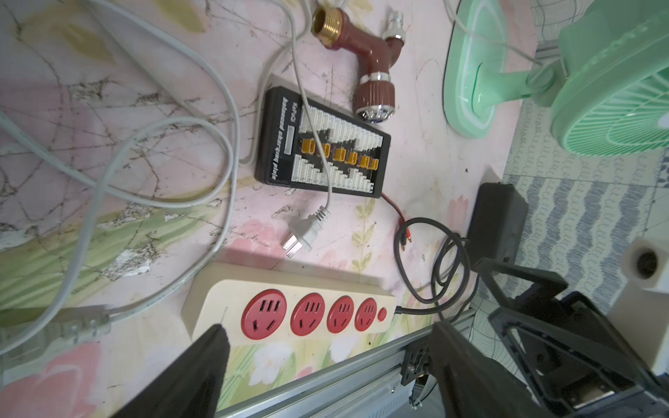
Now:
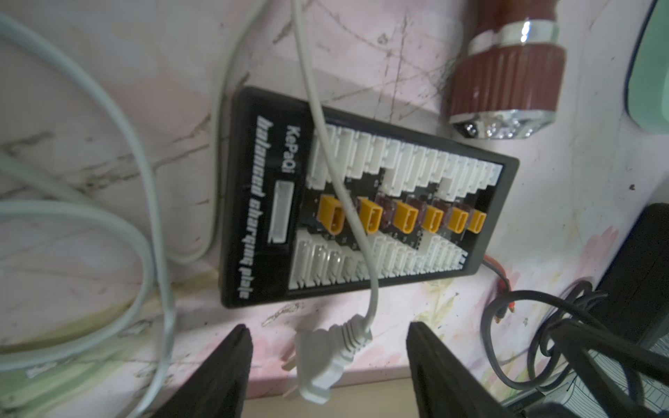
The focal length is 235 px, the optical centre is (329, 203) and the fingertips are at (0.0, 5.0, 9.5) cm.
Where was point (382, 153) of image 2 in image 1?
[328, 121]
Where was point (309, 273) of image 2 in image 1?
[300, 175]
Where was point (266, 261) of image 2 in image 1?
[283, 162]
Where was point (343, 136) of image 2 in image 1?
[313, 111]
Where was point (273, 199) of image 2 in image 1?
[286, 133]
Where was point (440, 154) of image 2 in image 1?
[353, 126]
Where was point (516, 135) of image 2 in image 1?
[382, 117]
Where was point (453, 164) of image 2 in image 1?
[359, 131]
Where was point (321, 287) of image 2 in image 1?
[305, 183]
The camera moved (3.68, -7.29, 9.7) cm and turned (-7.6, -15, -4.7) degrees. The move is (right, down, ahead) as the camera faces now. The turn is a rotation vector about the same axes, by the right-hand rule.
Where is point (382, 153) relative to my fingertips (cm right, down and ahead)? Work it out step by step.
Same point in image 1: (328, 121)
Lens distortion: small, but non-square pixels can throw off triangulation
Depth by eye ≈ 8.8 cm
Right of the camera ≈ 2.0 cm
Down from the camera ≈ -1.7 cm
Offset = (right, down, depth) − fingertips = (2.0, -1.7, 8.8) − (0.0, 5.0, 9.5) = (2.0, -6.7, -0.7) cm
If I closed now, would that point be between the fingertips? no
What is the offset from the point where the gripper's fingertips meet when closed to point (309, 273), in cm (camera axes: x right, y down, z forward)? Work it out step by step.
Same point in image 1: (300, 175)
Lens distortion: small
Corrected for the turn = (300, 175) rotated by (7.6, 15, 4.7) degrees = (366, 143)
Parallax in y = 143 − 273 = -130 px
Pixels from centre = 143 − 203 = -60 px
Depth = (focal length × move down − pixels from centre × move ahead) / parallax = (235 × (-7.29) − (-60) × 9.7) / (-130) = (-1713.15 − (-582)) / (-130) = -1131.15 / (-130) = 8.7 cm
Right of the camera ≈ -0.7 cm
Down from the camera ≈ 2.4 cm
Offset = (right, down, depth) − fingertips = (-0.7, 2.4, 8.7) − (0.0, 5.0, 9.5) = (-0.7, -2.6, -0.8) cm
If I closed now, would that point be between the fingertips? no
